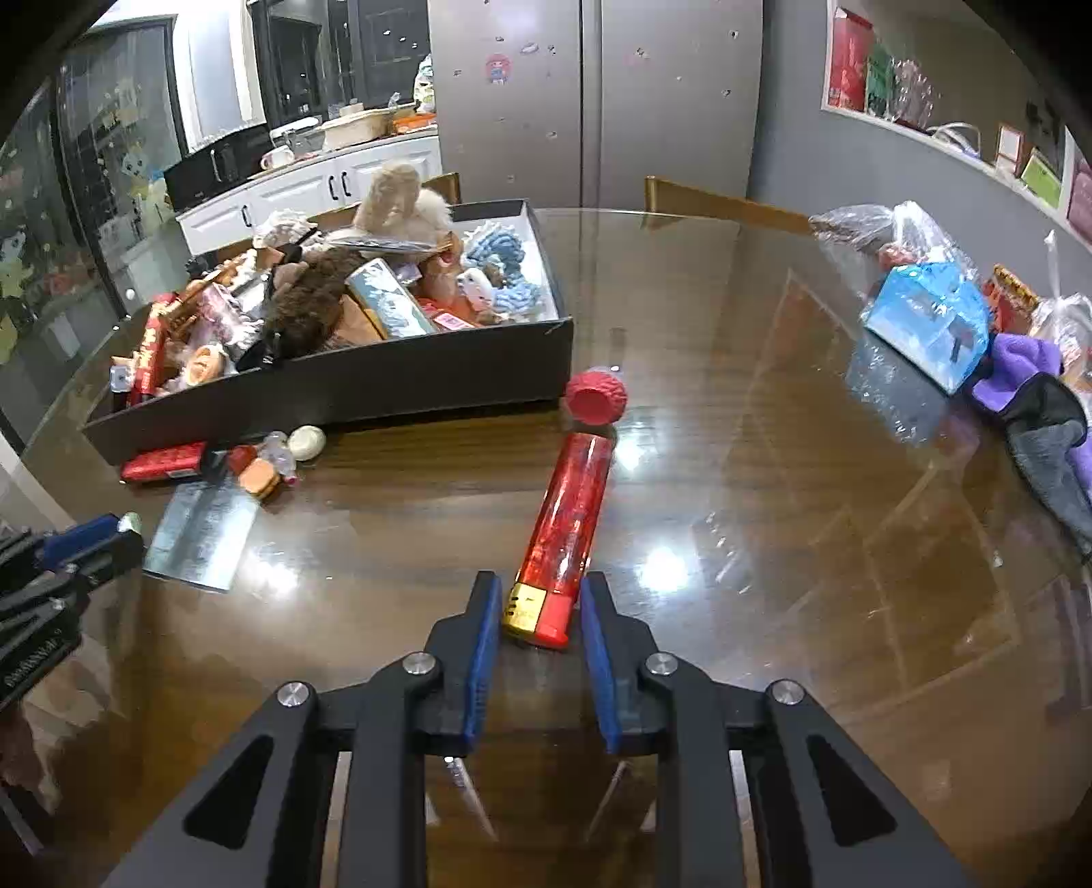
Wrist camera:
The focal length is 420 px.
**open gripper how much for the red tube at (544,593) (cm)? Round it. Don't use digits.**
two centimetres

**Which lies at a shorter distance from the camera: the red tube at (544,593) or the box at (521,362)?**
the red tube

